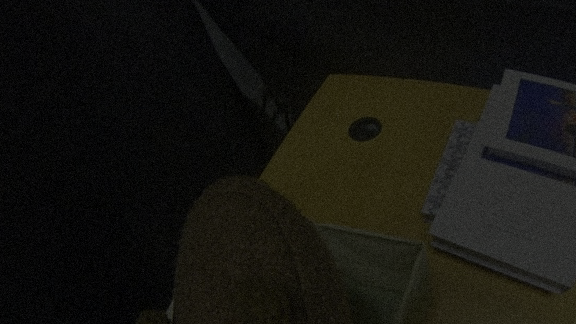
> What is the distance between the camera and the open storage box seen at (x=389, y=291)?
354 mm
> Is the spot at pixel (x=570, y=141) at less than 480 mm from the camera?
yes
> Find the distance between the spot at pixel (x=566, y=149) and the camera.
282 mm
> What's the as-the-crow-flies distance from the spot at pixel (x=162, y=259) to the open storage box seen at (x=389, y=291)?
682 mm
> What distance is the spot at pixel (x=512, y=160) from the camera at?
333 mm
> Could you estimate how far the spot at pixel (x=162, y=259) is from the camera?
844 mm
